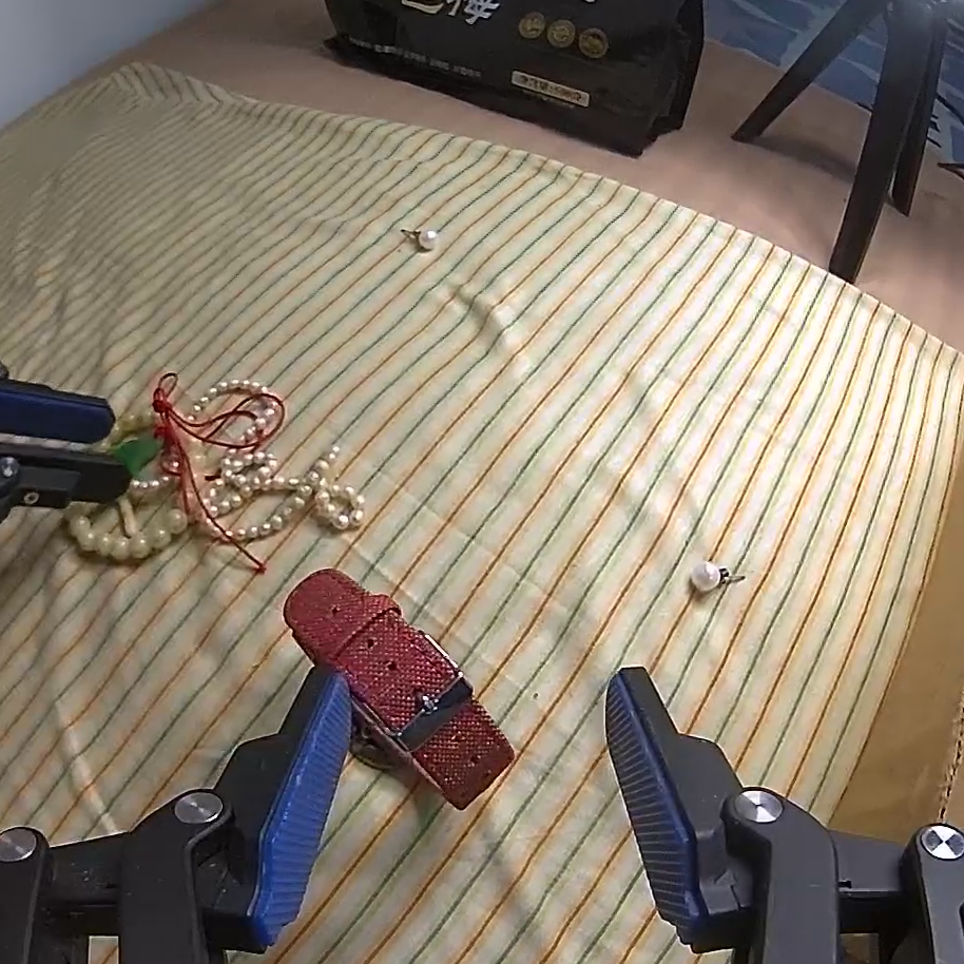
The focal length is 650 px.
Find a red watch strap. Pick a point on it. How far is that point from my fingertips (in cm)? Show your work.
Where the fingertips would meet: at (482, 694), depth ~ 12.9 cm
Red watch strap: at (397, 670), depth ~ 12.5 cm
Forward = object depth - fingertip depth = 12.5 - 12.9 = -0.4 cm
Right of the fingertips ~ -1.7 cm
Down from the fingertips ~ -0.6 cm
Straight-line distance = sqrt(forward**2 + right**2 + down**2) = sqrt((-0.4)**2 + (-1.7)**2 + (-0.6)**2) = 1.8 cm
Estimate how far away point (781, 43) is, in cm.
43.5
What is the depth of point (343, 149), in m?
0.285
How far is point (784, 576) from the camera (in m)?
0.190
